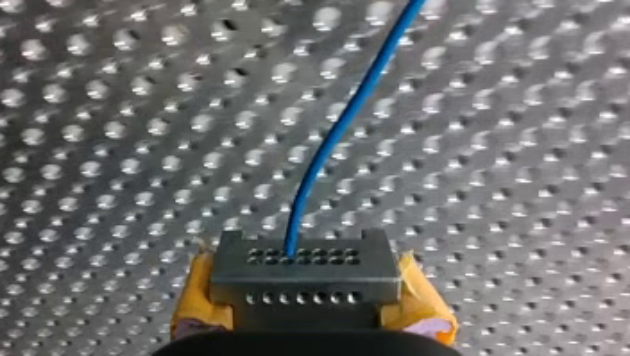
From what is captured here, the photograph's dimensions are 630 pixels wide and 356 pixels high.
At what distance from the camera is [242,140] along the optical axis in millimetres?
241

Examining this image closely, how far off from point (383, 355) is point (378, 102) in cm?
15.9

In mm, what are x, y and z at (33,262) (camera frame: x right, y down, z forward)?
(-159, 47, 297)

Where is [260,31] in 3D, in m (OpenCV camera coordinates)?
(-0.021, -0.057, 0.211)

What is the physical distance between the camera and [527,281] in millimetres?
287

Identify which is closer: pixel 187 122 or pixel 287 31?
pixel 287 31

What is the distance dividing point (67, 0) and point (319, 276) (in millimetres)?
159

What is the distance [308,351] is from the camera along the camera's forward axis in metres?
0.081

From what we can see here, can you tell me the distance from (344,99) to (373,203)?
58 millimetres

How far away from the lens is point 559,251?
0.895 ft

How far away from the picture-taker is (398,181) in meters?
0.253

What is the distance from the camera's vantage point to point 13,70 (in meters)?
0.225

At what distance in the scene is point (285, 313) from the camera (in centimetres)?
12.0

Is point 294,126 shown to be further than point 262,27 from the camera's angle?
Yes

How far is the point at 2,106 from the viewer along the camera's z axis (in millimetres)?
236

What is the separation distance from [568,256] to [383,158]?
111 millimetres

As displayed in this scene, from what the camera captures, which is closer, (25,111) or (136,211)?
(25,111)
